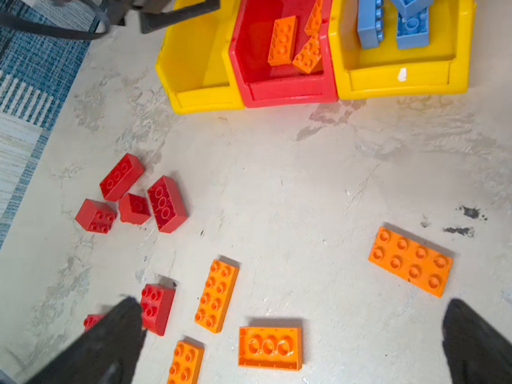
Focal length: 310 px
Query: Looking at a see-through print of this image from the printed side, is the orange lego near (399, 255) to the right or left of the orange brick near (222, 273)?
(A) left
(B) right
Result: B
Query: If the arm must approach the orange lego near (399, 255) from the side without crossing over the orange brick near (222, 273) in the image, should it come from the right or left?
(A) left
(B) right
Result: B
